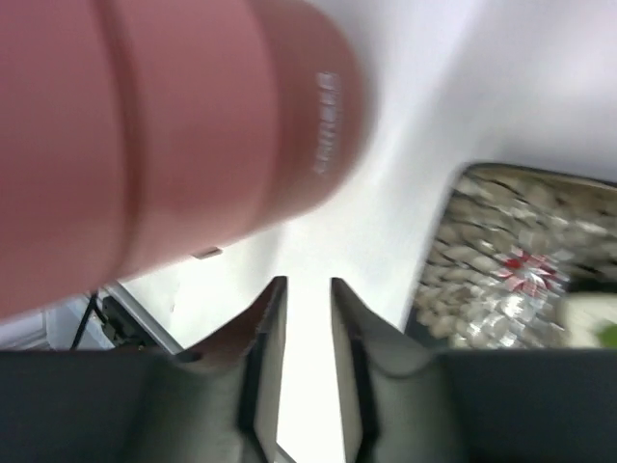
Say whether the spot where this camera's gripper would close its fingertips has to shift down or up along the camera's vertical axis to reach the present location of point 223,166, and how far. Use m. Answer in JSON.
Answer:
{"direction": "up", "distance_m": 0.045}

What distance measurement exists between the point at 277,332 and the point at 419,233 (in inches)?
5.66

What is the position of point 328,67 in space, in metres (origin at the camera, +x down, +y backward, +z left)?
(-0.083, -0.185, -0.008)

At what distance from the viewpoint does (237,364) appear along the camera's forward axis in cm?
6.8

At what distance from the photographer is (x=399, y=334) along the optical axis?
3.52 inches

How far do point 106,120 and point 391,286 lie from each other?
0.659 feet

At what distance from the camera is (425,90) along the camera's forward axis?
0.694 ft

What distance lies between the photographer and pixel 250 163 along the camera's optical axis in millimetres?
151

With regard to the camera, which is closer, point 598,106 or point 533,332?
point 598,106

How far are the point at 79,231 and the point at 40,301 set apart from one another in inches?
1.24

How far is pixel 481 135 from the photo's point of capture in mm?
201

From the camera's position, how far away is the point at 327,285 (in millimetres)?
288

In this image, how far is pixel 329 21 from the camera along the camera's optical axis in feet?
0.693

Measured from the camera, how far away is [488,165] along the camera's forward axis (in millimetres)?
179

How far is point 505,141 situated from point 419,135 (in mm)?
46

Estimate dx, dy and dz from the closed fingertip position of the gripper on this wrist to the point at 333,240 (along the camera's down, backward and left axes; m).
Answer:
(-0.016, -0.125, -0.017)

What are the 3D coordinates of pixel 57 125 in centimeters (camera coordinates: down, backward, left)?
(-2.8, -9.4, 6.4)

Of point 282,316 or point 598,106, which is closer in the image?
point 282,316

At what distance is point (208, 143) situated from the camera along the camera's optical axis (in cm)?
13.2

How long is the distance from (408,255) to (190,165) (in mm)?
158

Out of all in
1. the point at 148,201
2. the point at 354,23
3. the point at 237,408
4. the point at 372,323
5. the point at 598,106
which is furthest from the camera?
the point at 354,23

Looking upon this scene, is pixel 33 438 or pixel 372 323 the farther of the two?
pixel 372 323

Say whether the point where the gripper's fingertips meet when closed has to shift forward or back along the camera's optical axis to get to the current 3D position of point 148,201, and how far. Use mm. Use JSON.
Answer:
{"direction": "back", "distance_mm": 28}

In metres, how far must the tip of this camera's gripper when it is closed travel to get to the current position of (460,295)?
0.113

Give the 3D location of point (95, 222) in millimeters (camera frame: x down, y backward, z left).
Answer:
(-4, -110, 64)

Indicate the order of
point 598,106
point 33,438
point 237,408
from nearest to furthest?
1. point 33,438
2. point 237,408
3. point 598,106

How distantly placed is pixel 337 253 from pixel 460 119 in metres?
0.121
